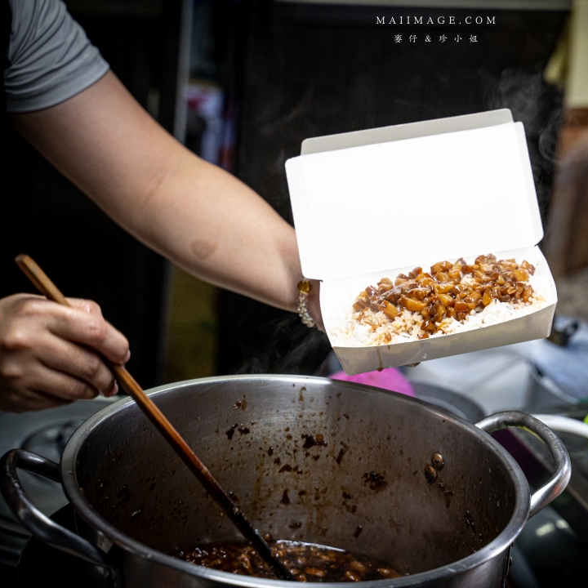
(1) Is the white paper lunch box more than 4 in wide, edge to edge?
Solution: Yes
(2) What distance is the white paper lunch box from the camera at? Use inches. Answer in a sentence.
Solution: I'd say 36.1 in.
